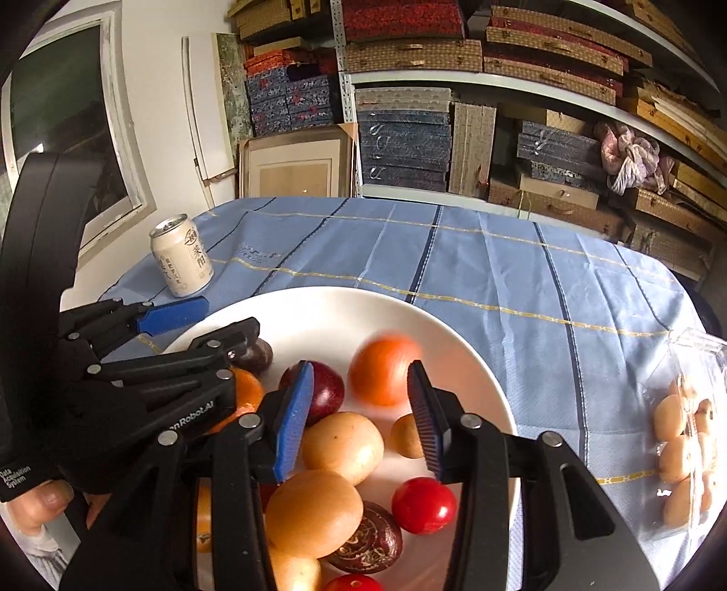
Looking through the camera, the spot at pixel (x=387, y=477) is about 139 millimeters away.
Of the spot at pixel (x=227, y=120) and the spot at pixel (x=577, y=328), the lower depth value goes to the spot at pixel (x=577, y=328).
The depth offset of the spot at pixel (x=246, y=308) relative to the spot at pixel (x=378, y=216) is -204 millimeters.
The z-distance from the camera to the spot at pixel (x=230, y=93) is 1059 millimeters.
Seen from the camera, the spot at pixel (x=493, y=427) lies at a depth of 68 millimeters.
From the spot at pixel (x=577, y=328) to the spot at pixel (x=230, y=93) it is 1661 millimeters.
